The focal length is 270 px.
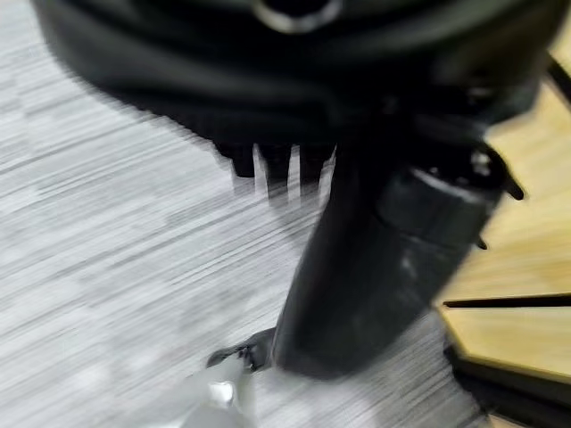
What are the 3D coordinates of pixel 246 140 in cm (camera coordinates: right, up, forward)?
(-1.4, 2.2, 7.0)

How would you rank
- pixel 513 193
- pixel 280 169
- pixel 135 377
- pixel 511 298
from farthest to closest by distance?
pixel 135 377, pixel 511 298, pixel 513 193, pixel 280 169

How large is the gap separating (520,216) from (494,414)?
0.467 meters

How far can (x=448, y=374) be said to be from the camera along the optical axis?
585 mm

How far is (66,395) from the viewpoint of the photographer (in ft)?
1.653

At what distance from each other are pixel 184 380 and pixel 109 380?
0.464 ft

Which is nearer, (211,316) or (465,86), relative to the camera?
(465,86)

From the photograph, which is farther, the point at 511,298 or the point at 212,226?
the point at 212,226

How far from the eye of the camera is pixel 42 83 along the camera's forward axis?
697 millimetres

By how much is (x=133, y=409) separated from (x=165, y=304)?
193 millimetres

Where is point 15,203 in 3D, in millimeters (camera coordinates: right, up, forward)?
(-636, 52, 597)

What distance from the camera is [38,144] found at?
0.645 meters

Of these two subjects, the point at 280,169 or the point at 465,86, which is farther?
the point at 280,169

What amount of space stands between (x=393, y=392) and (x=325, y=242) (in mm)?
637

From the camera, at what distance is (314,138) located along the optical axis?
6.3cm

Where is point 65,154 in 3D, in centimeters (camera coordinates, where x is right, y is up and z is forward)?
(-56.0, 17.3, 64.4)

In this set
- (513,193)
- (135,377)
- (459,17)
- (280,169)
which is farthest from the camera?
(135,377)

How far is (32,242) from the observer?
576 mm

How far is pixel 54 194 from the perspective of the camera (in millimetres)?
612

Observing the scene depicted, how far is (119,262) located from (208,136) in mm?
634

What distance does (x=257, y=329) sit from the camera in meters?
0.567

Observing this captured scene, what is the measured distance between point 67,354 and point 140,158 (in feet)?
1.445

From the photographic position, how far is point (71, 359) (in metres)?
0.521
